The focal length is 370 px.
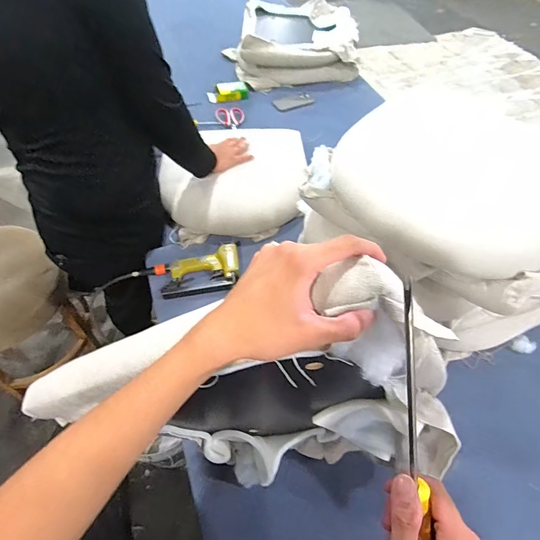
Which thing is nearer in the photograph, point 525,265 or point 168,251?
point 525,265

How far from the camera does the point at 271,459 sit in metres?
0.634

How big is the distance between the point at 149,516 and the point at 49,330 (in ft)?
2.952

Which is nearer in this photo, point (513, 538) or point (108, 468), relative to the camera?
point (108, 468)

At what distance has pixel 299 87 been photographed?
1539mm

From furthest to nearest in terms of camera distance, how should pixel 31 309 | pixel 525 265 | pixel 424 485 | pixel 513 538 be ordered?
pixel 31 309
pixel 513 538
pixel 525 265
pixel 424 485

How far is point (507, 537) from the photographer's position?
655 millimetres

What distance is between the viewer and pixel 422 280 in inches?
26.20

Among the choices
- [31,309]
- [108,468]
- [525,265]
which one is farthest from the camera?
[31,309]

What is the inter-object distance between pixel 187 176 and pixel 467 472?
960 mm

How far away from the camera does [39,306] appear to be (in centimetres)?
114.9

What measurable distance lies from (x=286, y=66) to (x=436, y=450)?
1.460 metres

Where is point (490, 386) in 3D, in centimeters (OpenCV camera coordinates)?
(46.4, 24.5, 77.4)

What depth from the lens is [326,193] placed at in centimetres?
72.3

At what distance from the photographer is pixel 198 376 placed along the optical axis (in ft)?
0.906

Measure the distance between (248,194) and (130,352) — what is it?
67.7 centimetres

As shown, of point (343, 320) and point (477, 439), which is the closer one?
point (343, 320)

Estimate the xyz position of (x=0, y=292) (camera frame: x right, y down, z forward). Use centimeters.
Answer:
(-82.9, 6.9, 113.3)

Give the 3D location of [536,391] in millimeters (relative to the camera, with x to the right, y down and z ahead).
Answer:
(550, 251, 759)

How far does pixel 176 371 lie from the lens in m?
0.273

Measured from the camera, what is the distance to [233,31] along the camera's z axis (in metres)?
1.789

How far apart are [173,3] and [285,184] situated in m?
1.581

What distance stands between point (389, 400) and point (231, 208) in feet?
2.129
